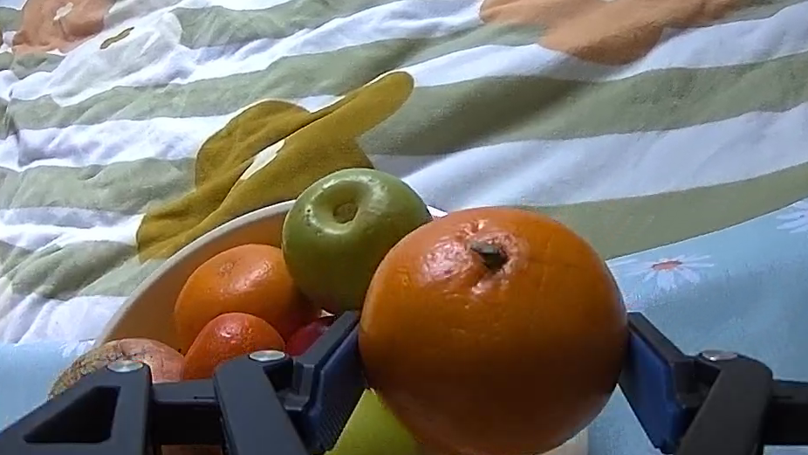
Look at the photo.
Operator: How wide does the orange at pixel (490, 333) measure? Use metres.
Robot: Just about 0.050 m.
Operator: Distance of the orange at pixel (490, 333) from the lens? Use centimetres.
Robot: About 11.2 cm from the camera.
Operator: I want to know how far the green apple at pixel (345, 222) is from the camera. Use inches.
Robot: The camera is 8.1 in from the green apple at pixel (345, 222).
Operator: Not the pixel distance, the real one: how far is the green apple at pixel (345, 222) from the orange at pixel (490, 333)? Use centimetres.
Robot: Around 10.6 cm.
